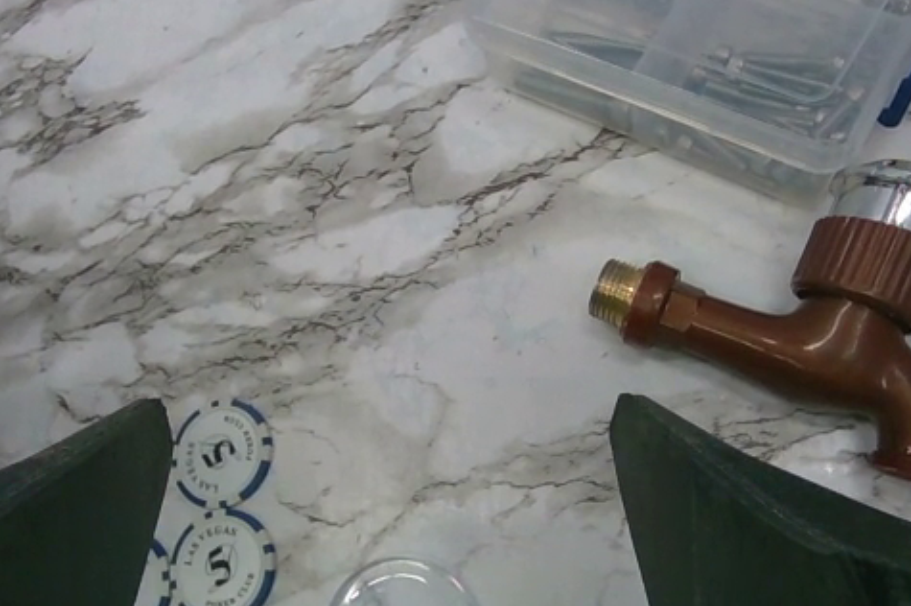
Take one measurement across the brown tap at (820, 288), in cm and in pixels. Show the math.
True span ≈ 7.0 cm
Opposite edges: (771, 388), (884, 161)
Apparent span = √((884 - 771)² + (388 - 161)²) = 254 px
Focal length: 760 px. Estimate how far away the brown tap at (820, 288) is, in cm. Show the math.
Depth = focal length × true span / apparent span = 760 × 7.0 / 254 = 20.9 cm
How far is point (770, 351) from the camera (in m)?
0.215
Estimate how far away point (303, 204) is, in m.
0.302
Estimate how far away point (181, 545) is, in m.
0.269
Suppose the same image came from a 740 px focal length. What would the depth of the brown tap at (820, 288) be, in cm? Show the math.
Depth = focal length × true span / apparent span = 740 × 7.0 / 254 = 20.4 cm
